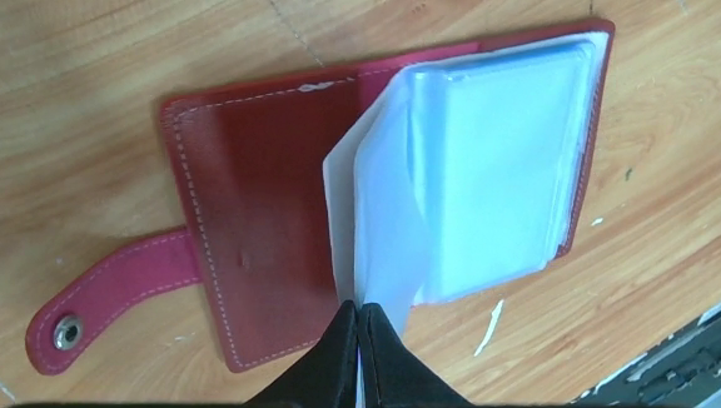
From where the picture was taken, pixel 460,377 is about 0.266 m away.
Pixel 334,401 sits 0.077 m from the camera.
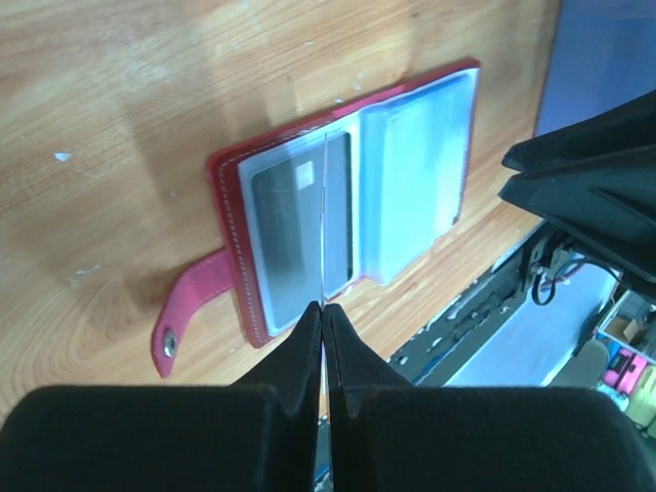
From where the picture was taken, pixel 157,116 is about 0.140 m away.
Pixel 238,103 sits 0.156 m from the camera.
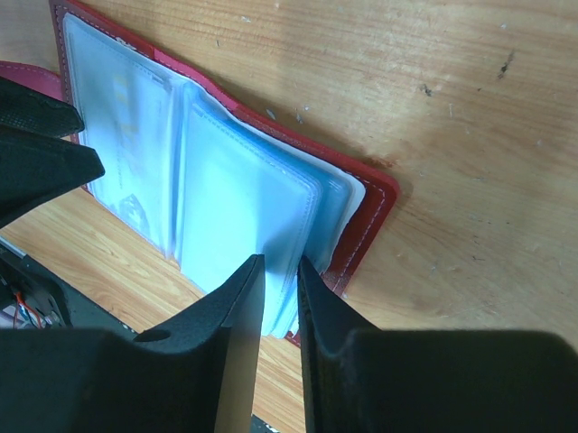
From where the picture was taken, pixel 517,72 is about 0.087 m away.
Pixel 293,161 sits 0.123 m from the camera.
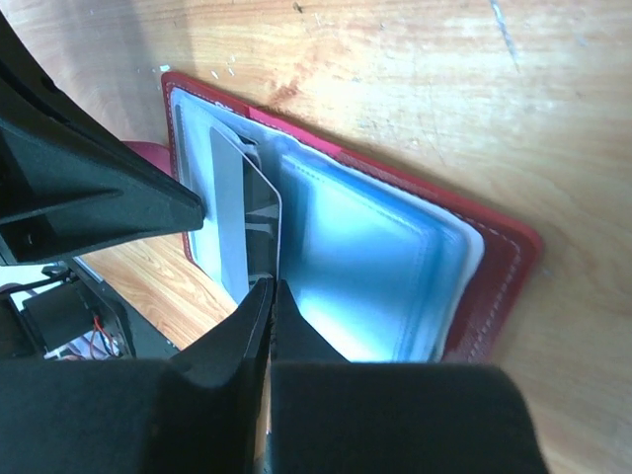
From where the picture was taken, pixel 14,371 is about 0.032 m away.
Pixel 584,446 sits 0.114 m from the camera.
